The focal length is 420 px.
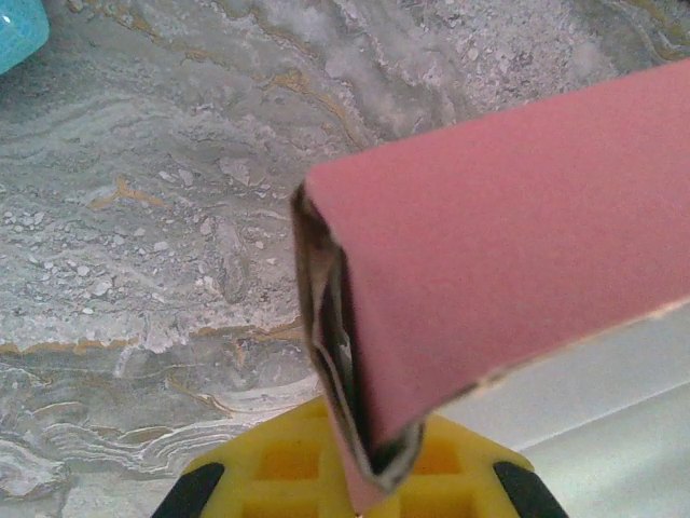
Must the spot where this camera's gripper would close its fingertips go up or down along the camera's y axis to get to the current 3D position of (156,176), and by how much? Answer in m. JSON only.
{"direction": "up", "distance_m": 0.061}

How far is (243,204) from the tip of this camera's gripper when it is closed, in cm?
8.1

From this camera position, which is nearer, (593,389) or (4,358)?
(4,358)

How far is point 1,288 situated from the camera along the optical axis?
12.9cm

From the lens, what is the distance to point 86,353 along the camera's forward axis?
13.9cm

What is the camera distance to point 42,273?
5.14 inches

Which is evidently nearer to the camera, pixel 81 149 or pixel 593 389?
pixel 81 149

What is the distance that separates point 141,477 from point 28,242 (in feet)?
0.299

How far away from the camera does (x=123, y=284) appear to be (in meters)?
0.137

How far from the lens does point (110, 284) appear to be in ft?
0.447

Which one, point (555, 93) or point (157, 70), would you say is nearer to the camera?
point (157, 70)

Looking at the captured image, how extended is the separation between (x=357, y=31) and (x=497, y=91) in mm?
56

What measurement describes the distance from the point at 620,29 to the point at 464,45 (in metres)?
0.067

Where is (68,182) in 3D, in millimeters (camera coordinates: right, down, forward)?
(-86, -23, 127)

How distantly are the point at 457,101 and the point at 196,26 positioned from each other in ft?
0.294

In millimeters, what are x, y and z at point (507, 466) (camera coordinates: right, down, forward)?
(23, 30, 61)

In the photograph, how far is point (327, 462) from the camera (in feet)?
0.214

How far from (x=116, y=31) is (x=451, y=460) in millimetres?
140

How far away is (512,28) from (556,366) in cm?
12.4

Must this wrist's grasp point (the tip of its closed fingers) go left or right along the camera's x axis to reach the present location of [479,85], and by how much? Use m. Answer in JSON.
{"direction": "right", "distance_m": 0.045}

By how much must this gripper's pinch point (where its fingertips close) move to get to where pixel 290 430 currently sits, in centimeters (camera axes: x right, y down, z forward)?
(-1.2, -0.5, -2.0)

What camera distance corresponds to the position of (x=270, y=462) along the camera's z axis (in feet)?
0.224

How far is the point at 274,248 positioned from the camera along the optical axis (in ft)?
0.483

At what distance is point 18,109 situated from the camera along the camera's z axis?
0.120 meters

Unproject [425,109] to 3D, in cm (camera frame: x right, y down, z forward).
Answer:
(2.7, -5.3, 15.0)
